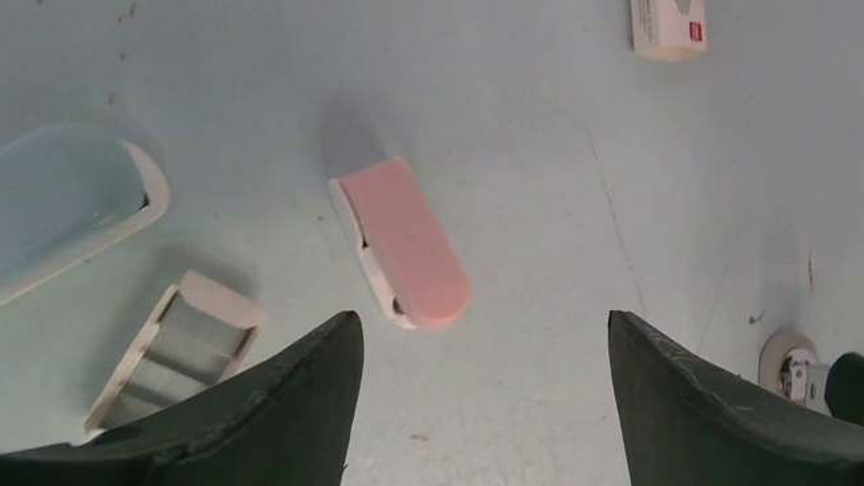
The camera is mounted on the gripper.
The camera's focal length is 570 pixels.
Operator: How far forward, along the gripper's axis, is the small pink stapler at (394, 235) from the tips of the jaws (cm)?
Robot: about 4.7 cm
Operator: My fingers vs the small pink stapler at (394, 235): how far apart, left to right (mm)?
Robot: 30 mm to the left
